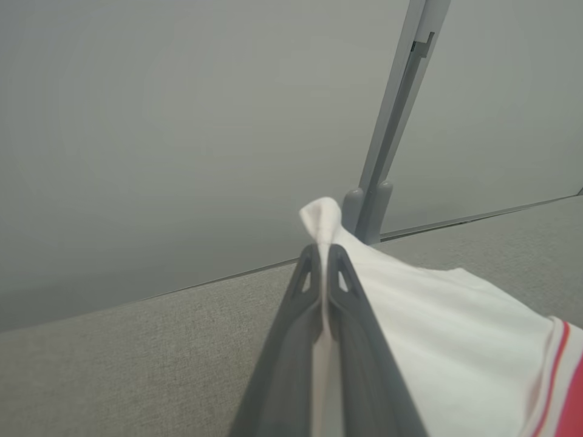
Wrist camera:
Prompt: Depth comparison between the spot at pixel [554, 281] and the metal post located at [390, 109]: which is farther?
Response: the metal post located at [390, 109]

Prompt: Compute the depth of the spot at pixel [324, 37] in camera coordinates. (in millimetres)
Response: about 370 millimetres

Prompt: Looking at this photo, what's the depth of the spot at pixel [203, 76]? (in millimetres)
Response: about 355 millimetres

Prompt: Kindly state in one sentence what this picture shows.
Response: The picture shows a gripper holding a piece of white and red cloth above a grey surface, with pale panels and a metal post in the background.

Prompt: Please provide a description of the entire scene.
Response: A gripper with dark fingers is pinching a raised fold of white fabric that has red areas at its right side. The fabric lies on a grey, textured surface. Behind it stand pale grey panels and a slanted grey metal post.

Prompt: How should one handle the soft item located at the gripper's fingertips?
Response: Grip a fold firmly and lift it slowly so that it does not slip or snag.

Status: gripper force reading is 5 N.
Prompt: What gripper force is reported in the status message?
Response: 5 N

